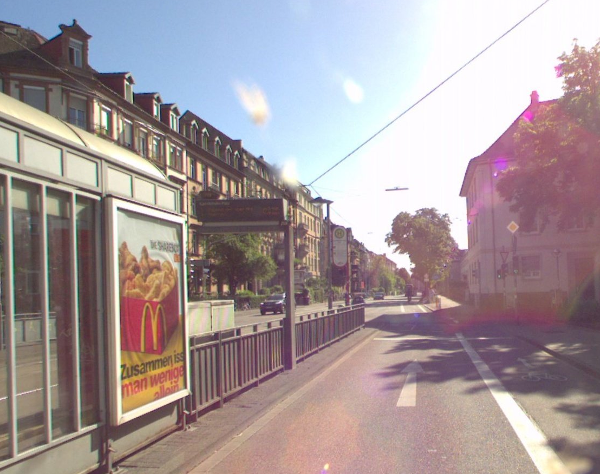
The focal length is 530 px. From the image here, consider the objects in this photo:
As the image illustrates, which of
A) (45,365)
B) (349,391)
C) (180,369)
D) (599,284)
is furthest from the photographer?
(599,284)

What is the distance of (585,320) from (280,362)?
43.1ft

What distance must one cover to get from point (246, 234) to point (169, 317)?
4.97m

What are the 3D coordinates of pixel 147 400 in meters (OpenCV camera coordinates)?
(-1.32, 1.49, 5.21)

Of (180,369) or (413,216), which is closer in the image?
(180,369)

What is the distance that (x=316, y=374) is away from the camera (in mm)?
9698

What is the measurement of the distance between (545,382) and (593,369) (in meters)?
1.39

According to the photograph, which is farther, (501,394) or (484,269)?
(484,269)

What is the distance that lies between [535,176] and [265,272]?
32.0m

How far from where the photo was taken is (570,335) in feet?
46.0

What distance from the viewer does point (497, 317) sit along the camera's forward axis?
89.4ft

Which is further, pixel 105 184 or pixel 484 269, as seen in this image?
pixel 484 269

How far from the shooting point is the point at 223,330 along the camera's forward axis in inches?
282

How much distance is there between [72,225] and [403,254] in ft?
243

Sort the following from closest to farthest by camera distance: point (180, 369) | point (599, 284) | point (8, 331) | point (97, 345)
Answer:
1. point (8, 331)
2. point (97, 345)
3. point (180, 369)
4. point (599, 284)

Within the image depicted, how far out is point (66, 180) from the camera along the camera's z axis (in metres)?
4.47

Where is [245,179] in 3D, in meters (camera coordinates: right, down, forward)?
(-5.75, -6.80, 69.00)

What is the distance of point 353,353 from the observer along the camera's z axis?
1321cm

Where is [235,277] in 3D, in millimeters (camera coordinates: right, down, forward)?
(-5377, 3828, 52284)

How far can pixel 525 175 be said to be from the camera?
90.2 feet

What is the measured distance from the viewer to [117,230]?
16.2ft

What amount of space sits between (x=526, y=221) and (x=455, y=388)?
21.9 metres

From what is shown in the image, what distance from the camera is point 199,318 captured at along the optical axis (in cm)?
668
